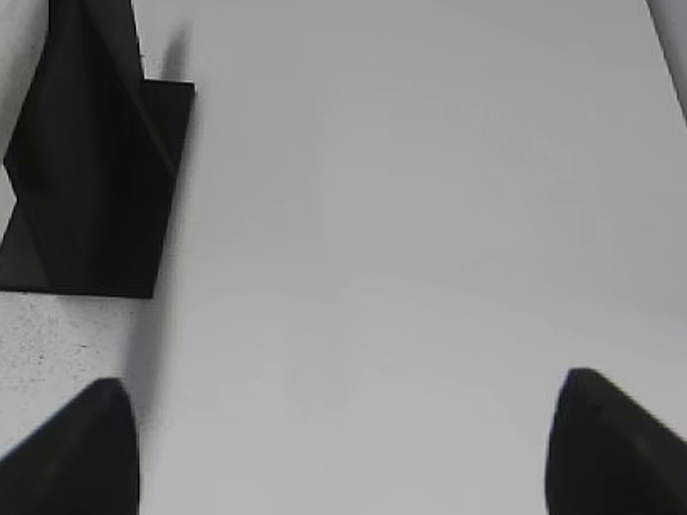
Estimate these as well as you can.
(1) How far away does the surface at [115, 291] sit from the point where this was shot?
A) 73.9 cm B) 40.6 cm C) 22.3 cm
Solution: B) 40.6 cm
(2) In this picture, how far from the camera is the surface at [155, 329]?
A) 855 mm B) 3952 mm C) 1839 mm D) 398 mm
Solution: D) 398 mm
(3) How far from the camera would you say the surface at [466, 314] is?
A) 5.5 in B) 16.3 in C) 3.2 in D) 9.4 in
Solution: B) 16.3 in
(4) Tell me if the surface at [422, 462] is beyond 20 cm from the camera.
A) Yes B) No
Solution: A) Yes
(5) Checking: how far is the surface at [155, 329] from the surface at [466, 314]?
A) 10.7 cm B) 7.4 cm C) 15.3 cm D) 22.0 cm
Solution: C) 15.3 cm
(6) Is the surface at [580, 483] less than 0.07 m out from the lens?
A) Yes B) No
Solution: B) No
